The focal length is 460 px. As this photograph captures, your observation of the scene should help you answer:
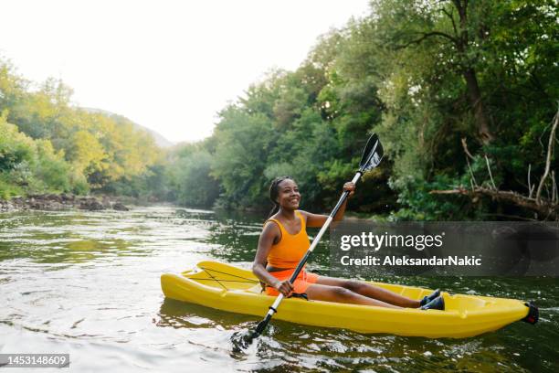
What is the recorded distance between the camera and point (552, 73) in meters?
11.3

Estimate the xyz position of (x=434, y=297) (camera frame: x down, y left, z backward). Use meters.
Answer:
(0.93, -1.30, -3.87)

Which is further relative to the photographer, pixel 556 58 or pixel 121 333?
pixel 556 58

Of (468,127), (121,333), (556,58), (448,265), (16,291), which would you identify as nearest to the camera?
(121,333)

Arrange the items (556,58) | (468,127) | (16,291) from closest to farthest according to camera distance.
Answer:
(16,291) < (556,58) < (468,127)

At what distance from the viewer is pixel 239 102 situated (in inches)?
1394

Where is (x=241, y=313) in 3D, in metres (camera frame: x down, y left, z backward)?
(1.15, 0.35, -4.19)

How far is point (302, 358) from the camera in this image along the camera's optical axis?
3162 mm

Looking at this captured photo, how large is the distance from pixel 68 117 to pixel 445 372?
121ft

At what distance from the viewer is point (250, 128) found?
29.6m

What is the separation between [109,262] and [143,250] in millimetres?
1645

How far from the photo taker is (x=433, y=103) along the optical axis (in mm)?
13250

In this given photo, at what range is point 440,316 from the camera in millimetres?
3527

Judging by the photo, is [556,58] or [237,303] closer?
[237,303]

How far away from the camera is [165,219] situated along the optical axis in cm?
1789

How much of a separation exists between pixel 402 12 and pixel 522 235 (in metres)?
6.47

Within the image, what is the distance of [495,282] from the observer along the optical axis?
6.25 m

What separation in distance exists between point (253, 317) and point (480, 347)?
6.13 ft

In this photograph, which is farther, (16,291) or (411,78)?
(411,78)

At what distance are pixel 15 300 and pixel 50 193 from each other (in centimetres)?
2107

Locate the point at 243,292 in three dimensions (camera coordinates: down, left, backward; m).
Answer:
(0.98, 0.34, -4.28)

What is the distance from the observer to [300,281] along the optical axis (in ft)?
13.5

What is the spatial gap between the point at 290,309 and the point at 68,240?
6.78m
